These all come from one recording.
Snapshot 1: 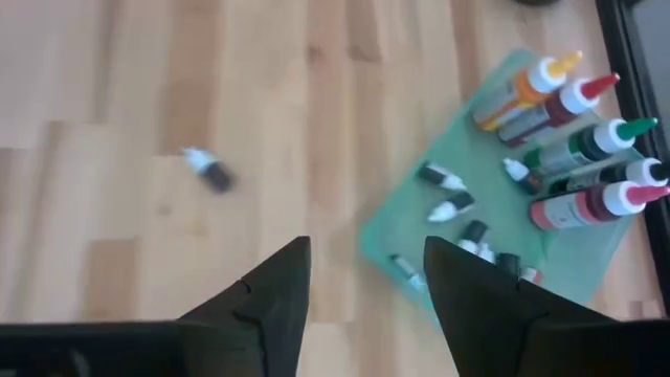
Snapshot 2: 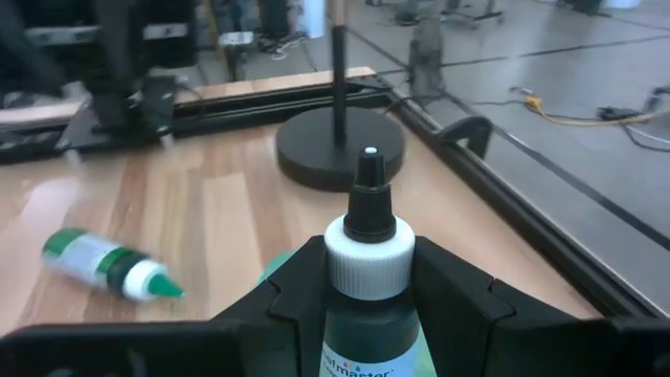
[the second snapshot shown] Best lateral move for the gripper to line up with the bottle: left.
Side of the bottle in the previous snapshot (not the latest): right.
